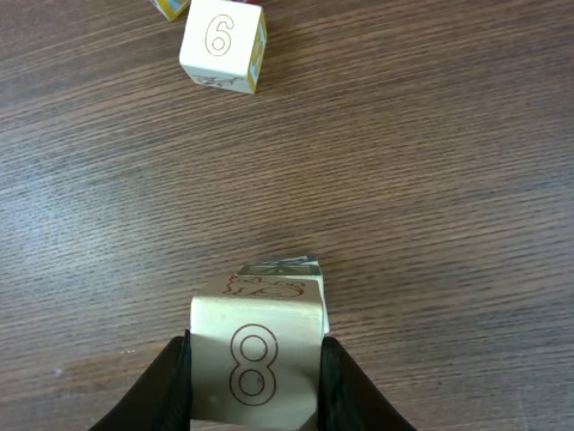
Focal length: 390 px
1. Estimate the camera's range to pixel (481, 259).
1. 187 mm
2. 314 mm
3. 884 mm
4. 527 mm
1.
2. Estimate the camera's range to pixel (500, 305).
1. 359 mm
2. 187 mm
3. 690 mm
2.
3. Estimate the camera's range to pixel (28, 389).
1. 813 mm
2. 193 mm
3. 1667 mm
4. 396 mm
2.
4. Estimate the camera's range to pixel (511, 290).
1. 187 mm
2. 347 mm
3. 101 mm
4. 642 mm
1.
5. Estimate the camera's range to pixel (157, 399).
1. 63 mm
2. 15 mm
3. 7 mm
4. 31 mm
1.
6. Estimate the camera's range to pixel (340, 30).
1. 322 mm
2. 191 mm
2.
